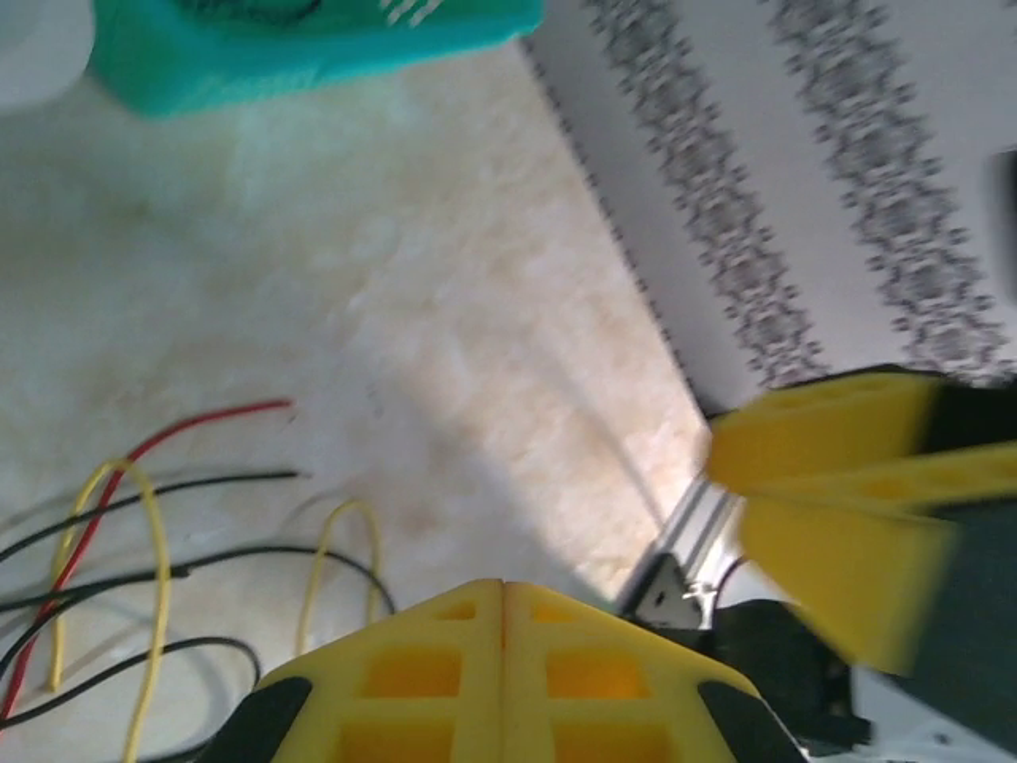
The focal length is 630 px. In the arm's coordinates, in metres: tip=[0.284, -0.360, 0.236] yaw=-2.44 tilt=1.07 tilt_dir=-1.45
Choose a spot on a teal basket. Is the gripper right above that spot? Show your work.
Teal basket: at (170, 56)
Going straight down, the gripper lands at: (99, 619)
Gap right in the picture ~ -0.041 m (measured in the arm's xy plane; from this camera angle, the point appears right of the landing spot)
Gap up in the picture ~ 0.180 m
Picture right, in the arm's axes = (cos(yaw), sin(yaw)) = (cos(-2.44), sin(-2.44)) = (-0.764, -0.645)
Picture up, in the arm's axes = (-sin(yaw), cos(yaw)) = (0.645, -0.764)
Move = gap right * picture right + gap up * picture up = -0.041 * (-0.764, -0.645) + 0.180 * (0.645, -0.764) = (0.147, -0.111) m
Target = tip + move = (0.284, -0.360) + (0.147, -0.111) = (0.431, -0.471) m
Length of the move = sqrt(0.147**2 + (-0.111)**2) = 0.184 m
Lined up (within 0.02 m)? 0.184 >= 0.02, so no
